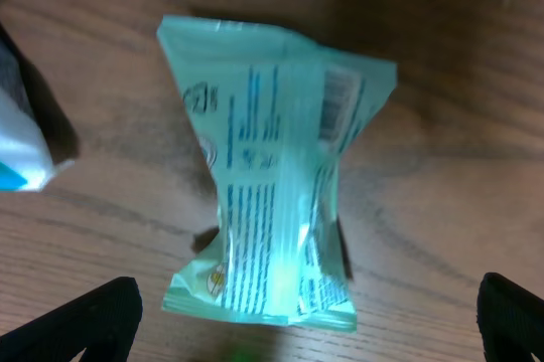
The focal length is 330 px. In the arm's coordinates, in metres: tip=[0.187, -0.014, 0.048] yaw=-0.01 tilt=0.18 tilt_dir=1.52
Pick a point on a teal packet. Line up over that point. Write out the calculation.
Teal packet: pixel (284, 96)
Where the gripper would land: (291, 255)
Error right in the image: about -0.003 m
Error up in the image: about 0.056 m
Image right, in the arm's axes = (cos(yaw), sin(yaw)) = (cos(-0.01), sin(-0.01)) = (1.000, -0.010)
Image up, in the arm's axes = (-sin(yaw), cos(yaw)) = (0.010, 1.000)
Move = error right * image right + error up * image up = -0.003 * (1.000, -0.010) + 0.056 * (0.010, 1.000) = (-0.002, 0.056) m
Target = tip + move = (0.187, -0.014) + (-0.002, 0.056) = (0.185, 0.042) m
Length of the move = sqrt((-0.002)^2 + 0.056^2) = 0.056 m
Lined up already (within 0.02 m)? 0.056 >= 0.02, so no
